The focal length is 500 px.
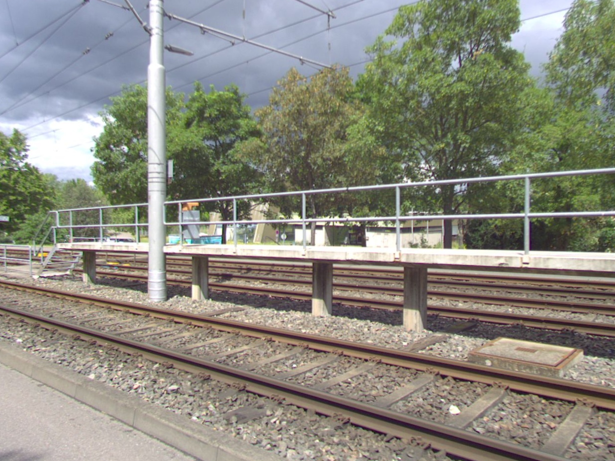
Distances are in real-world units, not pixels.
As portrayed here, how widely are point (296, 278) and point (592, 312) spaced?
7.75 meters

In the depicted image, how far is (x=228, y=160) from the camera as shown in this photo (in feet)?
84.5

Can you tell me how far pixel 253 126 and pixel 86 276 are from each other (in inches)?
541

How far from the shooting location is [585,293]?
367 inches

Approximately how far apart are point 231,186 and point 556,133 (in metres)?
16.9

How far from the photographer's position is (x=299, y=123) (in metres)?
22.1

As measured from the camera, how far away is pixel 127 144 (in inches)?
1343

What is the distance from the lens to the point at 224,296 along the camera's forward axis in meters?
10.5

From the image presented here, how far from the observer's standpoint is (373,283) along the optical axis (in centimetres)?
1175

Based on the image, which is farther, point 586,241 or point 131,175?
point 586,241

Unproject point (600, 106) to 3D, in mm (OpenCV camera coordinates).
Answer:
(8714, -3581, 14619)

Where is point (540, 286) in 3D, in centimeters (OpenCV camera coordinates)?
(523, 123, 1112)

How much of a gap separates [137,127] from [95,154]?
3061 mm

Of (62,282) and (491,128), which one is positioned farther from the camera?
(491,128)

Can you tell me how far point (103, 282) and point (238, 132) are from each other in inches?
552

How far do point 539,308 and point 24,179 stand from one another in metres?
67.3

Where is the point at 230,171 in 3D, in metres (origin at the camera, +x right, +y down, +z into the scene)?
(-3.88, -2.94, 25.23)

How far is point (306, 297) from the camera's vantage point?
32.2 feet

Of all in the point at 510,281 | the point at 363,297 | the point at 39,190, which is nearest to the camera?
the point at 363,297

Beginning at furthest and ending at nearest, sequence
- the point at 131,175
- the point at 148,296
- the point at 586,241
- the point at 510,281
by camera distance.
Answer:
the point at 586,241, the point at 131,175, the point at 510,281, the point at 148,296

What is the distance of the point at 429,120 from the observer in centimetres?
1969

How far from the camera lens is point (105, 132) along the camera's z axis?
1207 inches

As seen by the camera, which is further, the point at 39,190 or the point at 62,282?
the point at 39,190
